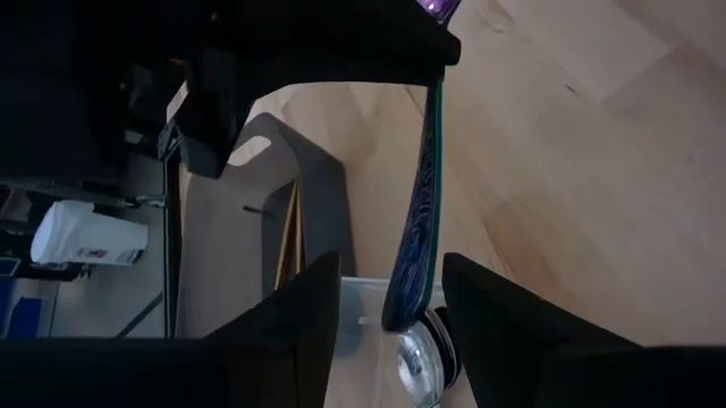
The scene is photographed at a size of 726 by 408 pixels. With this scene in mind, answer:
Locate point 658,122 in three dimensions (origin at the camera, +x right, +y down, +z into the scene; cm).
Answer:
(15.5, -4.5, 19.2)

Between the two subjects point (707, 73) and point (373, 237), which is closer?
point (707, 73)

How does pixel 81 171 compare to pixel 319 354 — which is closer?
pixel 319 354

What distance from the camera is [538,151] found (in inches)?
9.06

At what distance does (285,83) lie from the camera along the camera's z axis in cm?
14.1

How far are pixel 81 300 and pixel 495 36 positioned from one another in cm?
482.9

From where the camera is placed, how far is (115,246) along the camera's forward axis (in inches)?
116.40

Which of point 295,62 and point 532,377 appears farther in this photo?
point 295,62

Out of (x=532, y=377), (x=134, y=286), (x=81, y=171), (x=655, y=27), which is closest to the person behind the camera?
(x=532, y=377)

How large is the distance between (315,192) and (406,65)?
175mm

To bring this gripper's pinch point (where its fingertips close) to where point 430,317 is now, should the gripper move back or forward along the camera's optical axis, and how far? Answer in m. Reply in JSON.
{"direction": "forward", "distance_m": 0.110}

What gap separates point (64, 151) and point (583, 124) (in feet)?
0.801

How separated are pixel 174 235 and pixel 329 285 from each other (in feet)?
1.742

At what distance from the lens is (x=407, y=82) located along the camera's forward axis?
142 millimetres

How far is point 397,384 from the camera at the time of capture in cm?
25.0

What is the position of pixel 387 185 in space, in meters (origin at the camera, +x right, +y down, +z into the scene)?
(0.018, -0.018, 0.304)

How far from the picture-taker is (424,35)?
0.132m

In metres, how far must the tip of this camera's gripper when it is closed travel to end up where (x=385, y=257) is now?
0.178

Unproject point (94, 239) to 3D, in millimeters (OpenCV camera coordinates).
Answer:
(-2109, 249, 2827)

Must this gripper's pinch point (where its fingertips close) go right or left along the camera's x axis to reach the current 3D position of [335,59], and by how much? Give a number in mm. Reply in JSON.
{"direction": "left", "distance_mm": 21}

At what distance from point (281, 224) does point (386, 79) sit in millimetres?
264

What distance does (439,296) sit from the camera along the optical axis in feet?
0.803

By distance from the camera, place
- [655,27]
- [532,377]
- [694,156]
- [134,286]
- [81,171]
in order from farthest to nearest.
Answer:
[134,286] > [655,27] > [694,156] > [81,171] > [532,377]

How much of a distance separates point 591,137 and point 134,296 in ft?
11.424

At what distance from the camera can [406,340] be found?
22.2 centimetres

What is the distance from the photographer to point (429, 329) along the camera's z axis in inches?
8.59

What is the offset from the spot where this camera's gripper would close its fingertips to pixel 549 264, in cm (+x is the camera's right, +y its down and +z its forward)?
(9.5, 1.4, 10.0)
